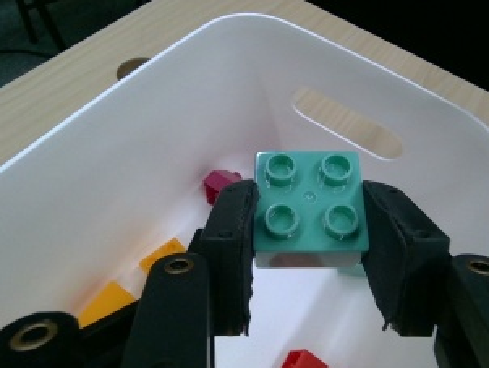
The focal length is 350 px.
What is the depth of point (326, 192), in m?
0.093
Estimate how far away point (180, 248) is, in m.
0.257
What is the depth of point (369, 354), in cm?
22.1
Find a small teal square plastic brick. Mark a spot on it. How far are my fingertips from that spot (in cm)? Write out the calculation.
Where the fingertips would meet: pixel (308, 216), depth ≈ 11.4 cm
Small teal square plastic brick: pixel (310, 221), depth ≈ 9.0 cm
Forward = object depth - fingertip depth = 9.0 - 11.4 = -2.4 cm
Right of the fingertips ≈ -0.1 cm
Down from the fingertips ≈ 0.0 cm
Distance = √(forward² + right² + down²) = √((-2.4)² + (-0.1)² + 0.0²) = 2.4 cm
